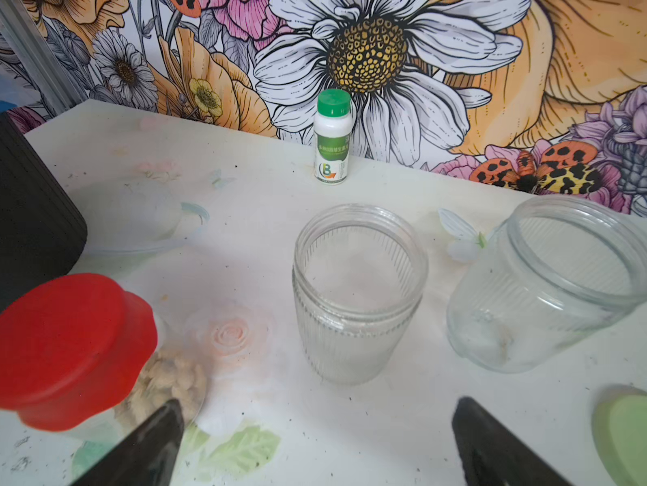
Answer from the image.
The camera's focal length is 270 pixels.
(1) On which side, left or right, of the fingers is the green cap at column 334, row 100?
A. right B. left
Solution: A. right
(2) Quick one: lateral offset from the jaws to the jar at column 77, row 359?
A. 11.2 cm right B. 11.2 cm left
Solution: B. 11.2 cm left
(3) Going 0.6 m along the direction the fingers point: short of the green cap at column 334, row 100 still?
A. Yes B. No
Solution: B. No
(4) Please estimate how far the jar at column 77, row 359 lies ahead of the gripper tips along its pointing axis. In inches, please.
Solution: 1.1 in.
